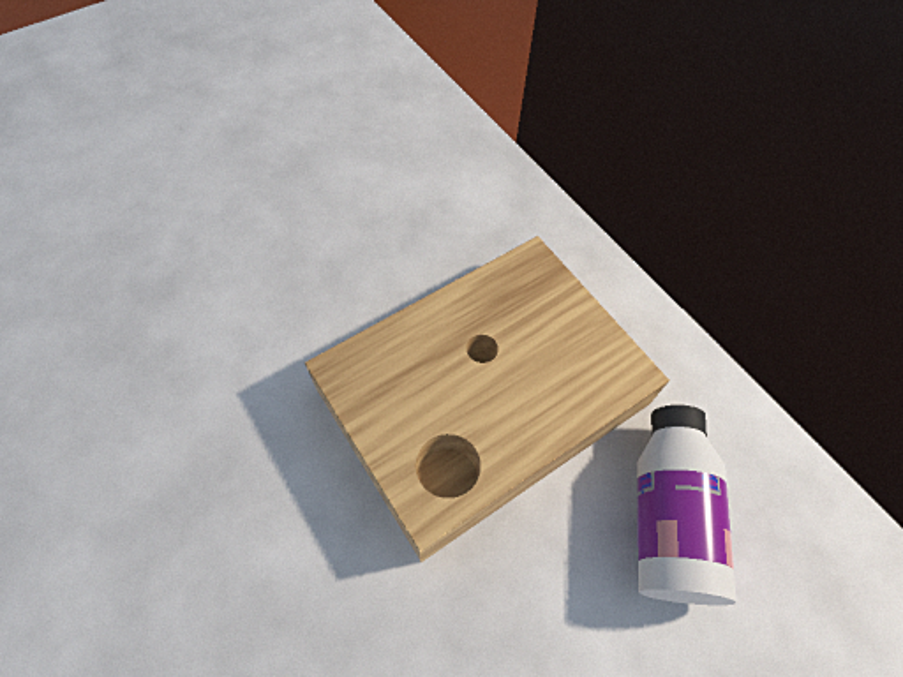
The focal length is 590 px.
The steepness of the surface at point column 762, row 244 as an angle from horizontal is 90°.
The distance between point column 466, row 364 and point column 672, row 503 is 5.2 in.
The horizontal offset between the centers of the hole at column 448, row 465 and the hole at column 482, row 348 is 2.9 in.
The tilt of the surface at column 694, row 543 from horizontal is 9°.
